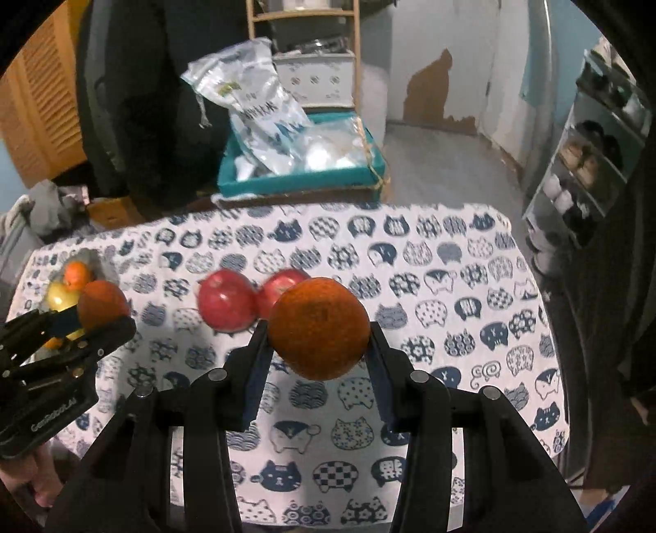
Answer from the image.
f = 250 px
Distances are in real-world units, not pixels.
How much is the distance from pixel 235,415 to pixel 464,126?

approximately 193.5 cm

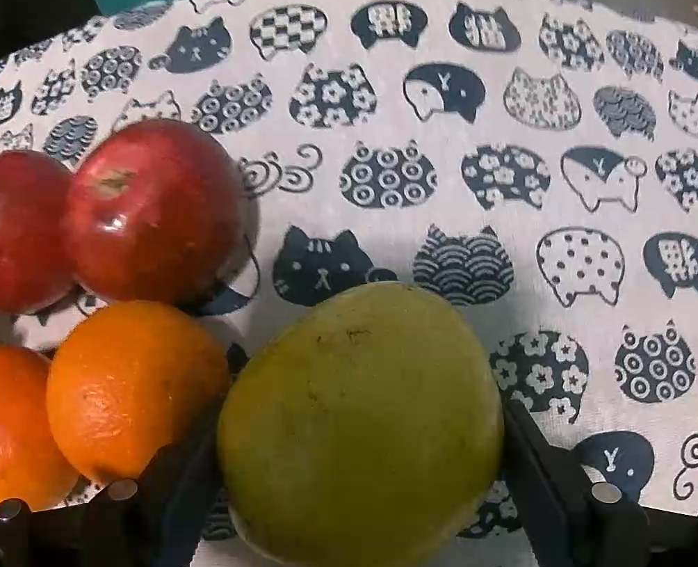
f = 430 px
How much is the distance from pixel 683,385 to pixel 341,74?

approximately 21.2 cm

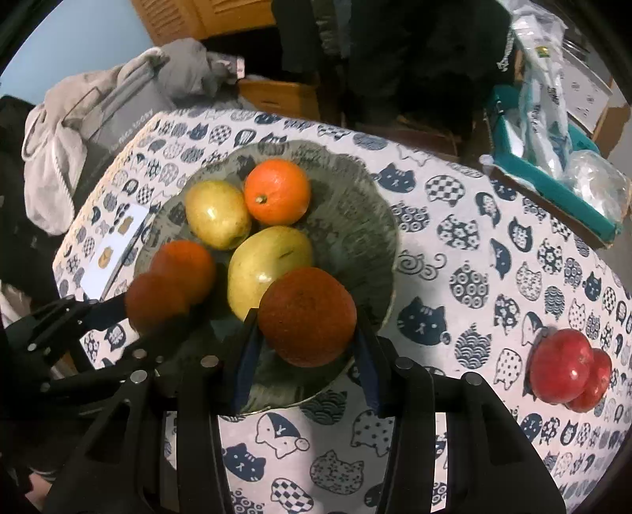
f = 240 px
How much is the distance from pixel 470,328 to pixel 134,284?

approximately 24.9 cm

